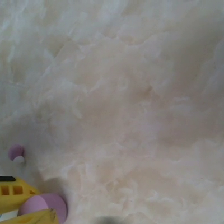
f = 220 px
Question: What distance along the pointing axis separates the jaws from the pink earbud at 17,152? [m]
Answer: Approximately 0.170 m.

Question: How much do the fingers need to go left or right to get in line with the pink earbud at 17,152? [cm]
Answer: Close to 16.1 cm to the left.

